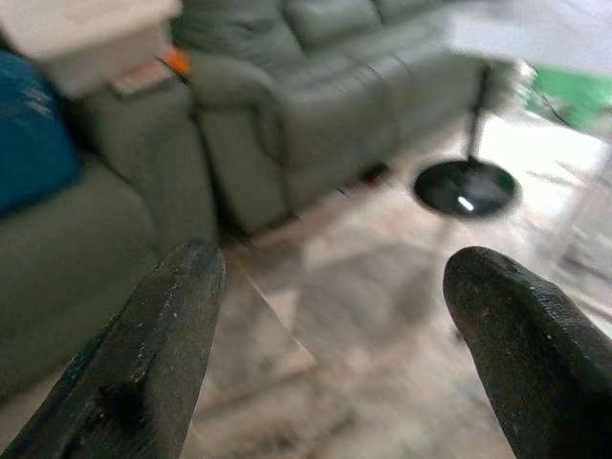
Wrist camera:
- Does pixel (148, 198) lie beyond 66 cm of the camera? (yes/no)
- yes
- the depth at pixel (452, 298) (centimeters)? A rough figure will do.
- 10 cm
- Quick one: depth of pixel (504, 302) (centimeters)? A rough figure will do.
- 8 cm
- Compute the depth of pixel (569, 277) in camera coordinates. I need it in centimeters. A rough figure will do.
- 104 cm
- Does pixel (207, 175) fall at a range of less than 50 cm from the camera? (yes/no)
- no
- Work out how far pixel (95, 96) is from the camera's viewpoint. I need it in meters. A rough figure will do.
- 0.89 m
